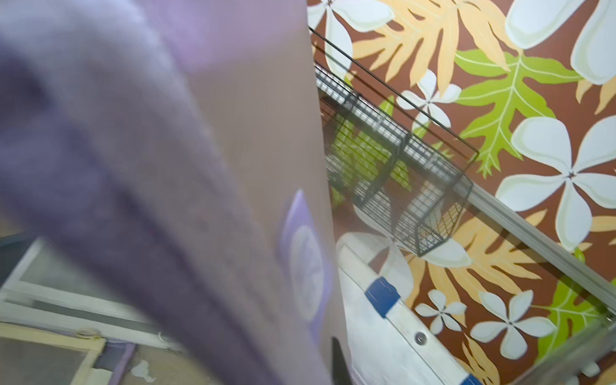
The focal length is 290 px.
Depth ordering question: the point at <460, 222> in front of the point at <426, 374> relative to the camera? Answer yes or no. no
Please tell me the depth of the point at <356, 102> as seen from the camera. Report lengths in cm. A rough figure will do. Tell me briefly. Seen from the camera, the point at <356, 102> lies at a depth of 51 centimetres.
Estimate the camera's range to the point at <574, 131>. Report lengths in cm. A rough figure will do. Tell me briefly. The estimated depth of the point at <574, 131> from the camera is 45 centimetres.
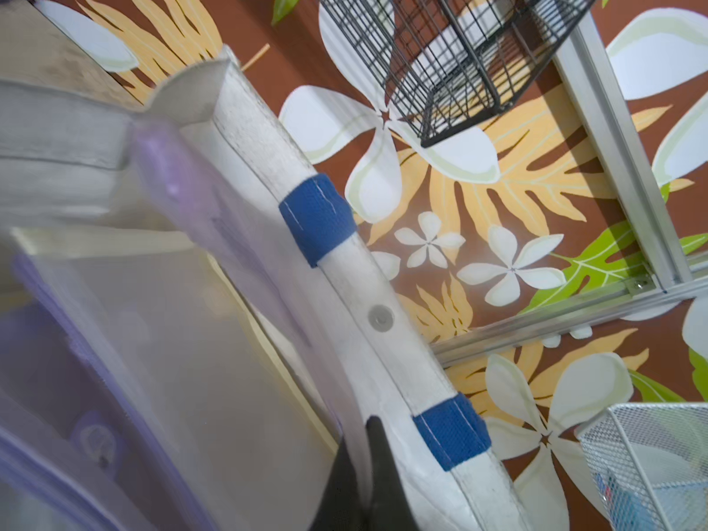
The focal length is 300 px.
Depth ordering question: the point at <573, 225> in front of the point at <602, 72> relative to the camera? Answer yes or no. no
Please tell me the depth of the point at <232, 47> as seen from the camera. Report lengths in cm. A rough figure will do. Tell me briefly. Seen from the camera, the point at <232, 47> lies at a depth of 33 centimetres.
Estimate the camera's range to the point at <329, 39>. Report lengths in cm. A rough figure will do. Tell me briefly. The estimated depth of the point at <329, 39> from the camera is 30 centimetres.
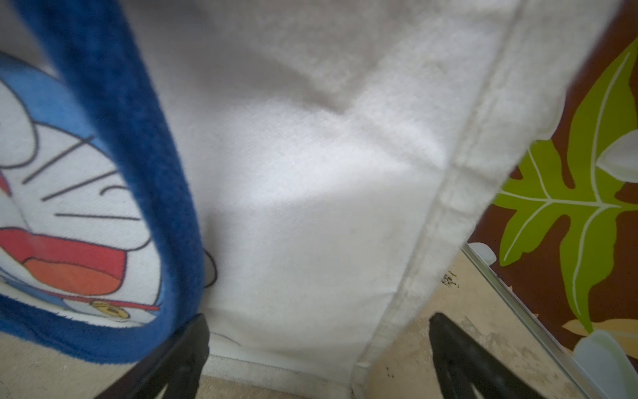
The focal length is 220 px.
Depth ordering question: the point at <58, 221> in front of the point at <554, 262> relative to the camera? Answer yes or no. yes
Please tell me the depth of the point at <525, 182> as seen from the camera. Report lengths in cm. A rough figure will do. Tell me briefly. Seen from the camera, the point at <525, 182> lies at a depth of 27 centimetres.
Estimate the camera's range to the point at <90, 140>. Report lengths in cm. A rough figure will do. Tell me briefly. The estimated depth of the point at <90, 140> from the camera is 7 centimetres.
